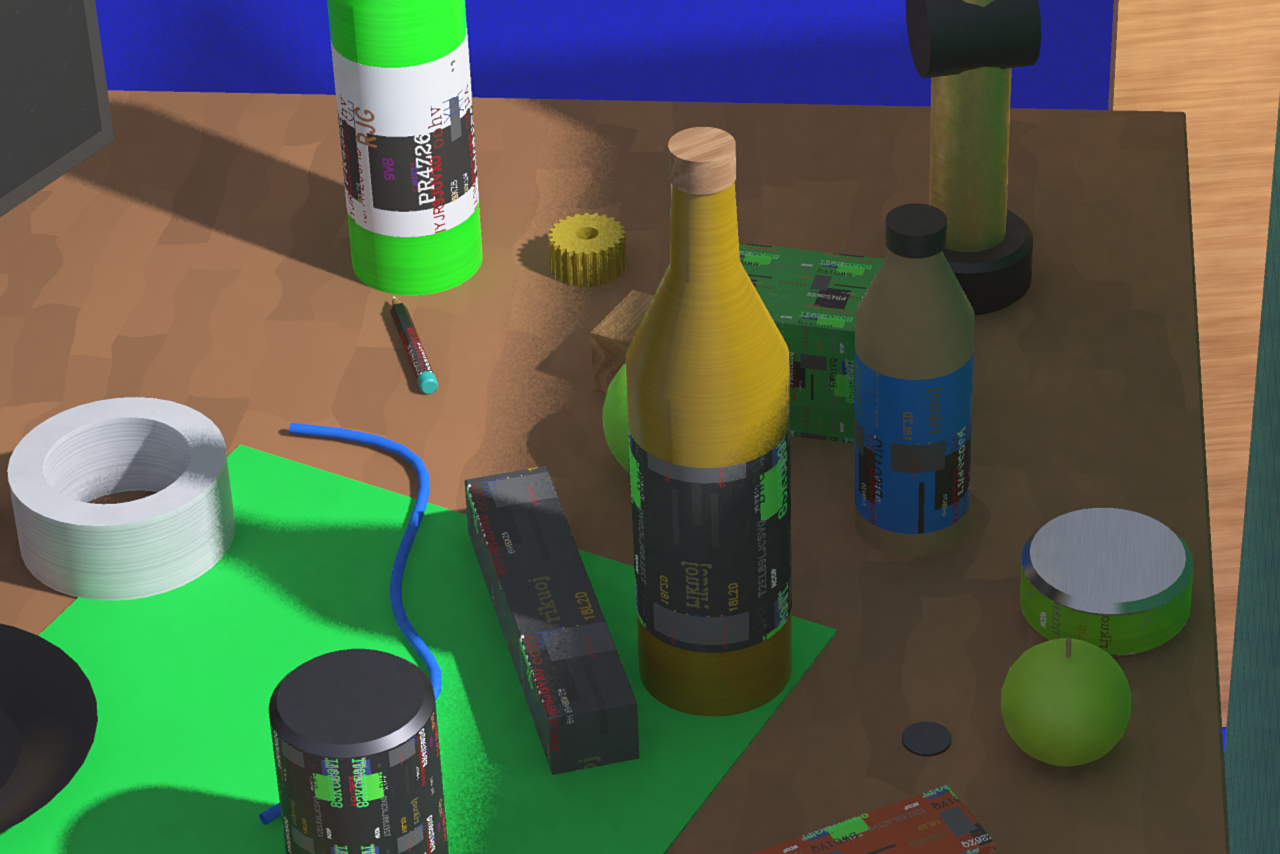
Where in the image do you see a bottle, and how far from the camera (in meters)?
(710,458), 1.624 meters

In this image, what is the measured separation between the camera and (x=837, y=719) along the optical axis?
1.712 m

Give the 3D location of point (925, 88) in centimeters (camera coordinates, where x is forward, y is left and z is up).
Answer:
(352.2, -28.5, 33.8)

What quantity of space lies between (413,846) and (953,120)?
57.2 centimetres

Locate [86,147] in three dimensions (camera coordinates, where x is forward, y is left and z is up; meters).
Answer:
(1.944, 0.305, 0.154)

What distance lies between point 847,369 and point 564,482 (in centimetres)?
16.2

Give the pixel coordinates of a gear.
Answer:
(587, 250)

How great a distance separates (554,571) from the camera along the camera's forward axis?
1.753 metres

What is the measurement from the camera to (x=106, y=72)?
141.80 inches

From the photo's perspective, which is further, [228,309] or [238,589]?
[228,309]

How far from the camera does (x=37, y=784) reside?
1.671 m

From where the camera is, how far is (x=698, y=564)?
166.1 centimetres

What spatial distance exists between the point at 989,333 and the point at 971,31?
0.182 meters

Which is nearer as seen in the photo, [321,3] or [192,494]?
[192,494]

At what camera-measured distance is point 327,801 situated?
155.4 centimetres

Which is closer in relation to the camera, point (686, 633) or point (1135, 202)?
point (686, 633)

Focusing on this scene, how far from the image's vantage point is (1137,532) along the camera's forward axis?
5.800 ft

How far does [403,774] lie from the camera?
1.554m

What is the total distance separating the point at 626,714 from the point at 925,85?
1.936m
